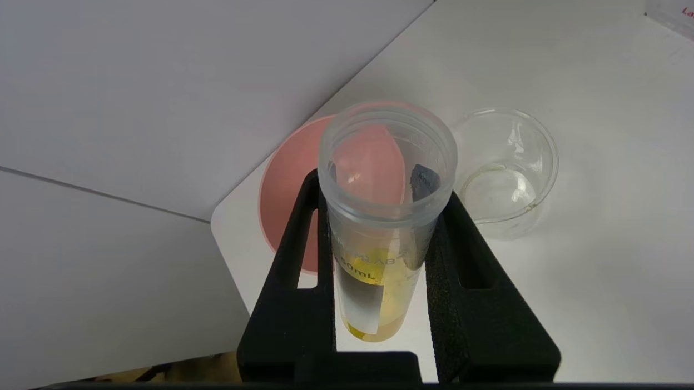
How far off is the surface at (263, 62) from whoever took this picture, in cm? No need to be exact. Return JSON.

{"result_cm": 35}

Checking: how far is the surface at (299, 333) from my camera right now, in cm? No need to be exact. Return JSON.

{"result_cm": 7}

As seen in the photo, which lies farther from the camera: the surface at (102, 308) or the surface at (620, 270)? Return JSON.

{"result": "surface at (102, 308)"}

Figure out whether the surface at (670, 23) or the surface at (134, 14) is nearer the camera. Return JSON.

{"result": "surface at (134, 14)"}

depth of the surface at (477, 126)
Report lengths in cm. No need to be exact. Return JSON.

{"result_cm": 27}

